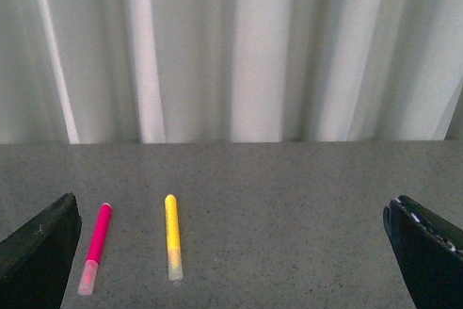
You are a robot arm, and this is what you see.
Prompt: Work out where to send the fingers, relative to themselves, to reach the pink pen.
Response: left 5.1 inches / down 11.3 inches / forward 7.7 inches

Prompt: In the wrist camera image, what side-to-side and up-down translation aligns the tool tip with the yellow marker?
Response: left 1.4 inches / down 11.1 inches

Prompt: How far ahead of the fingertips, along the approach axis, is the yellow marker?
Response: about 9.4 inches

